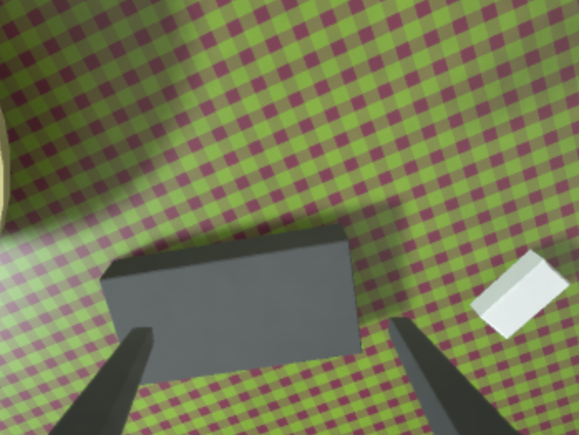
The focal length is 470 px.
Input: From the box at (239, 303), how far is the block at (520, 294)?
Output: 15.6 cm
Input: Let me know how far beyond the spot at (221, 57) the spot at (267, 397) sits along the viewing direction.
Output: 6.7 cm
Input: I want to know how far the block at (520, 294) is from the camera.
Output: 26.8 cm
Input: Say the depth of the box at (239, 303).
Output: 24.8 cm
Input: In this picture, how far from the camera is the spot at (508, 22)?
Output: 23.8 cm
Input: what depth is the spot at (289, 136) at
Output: 24.9 cm
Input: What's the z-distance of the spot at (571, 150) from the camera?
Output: 26.1 cm
